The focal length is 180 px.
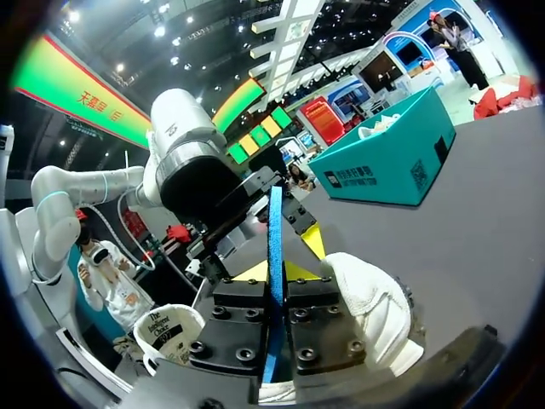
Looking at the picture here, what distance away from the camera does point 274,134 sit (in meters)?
7.068

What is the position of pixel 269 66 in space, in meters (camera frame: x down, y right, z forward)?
(-4.805, -0.261, 5.470)

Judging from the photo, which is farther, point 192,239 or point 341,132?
point 341,132

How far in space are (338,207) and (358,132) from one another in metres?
0.277

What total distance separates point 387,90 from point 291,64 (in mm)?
3806

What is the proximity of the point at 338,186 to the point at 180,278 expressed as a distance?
1917 millimetres

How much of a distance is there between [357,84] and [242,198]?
7.659m

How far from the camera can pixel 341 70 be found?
6472 millimetres

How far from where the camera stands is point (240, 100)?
20.451 feet

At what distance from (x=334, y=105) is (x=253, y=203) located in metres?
7.302

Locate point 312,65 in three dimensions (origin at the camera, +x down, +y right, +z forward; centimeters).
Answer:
(-573.6, 159.2, 628.3)

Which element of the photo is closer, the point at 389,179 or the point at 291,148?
the point at 389,179

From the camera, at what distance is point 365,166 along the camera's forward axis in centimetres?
31.3

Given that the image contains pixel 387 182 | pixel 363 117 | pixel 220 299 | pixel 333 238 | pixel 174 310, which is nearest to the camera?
pixel 220 299

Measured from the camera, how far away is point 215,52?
12.931ft

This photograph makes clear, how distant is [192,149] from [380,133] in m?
0.251

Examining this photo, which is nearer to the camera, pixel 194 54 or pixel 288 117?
pixel 194 54

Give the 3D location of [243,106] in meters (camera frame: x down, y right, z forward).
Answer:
(-3.489, -1.272, 6.380)

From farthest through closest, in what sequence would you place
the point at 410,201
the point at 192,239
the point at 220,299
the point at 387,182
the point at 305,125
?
the point at 305,125 → the point at 192,239 → the point at 387,182 → the point at 410,201 → the point at 220,299

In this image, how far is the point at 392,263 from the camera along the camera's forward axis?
0.632ft

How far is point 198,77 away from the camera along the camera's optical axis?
453.8cm

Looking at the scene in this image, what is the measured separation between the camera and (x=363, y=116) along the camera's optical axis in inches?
221.22

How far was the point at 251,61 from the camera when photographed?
16.488 feet
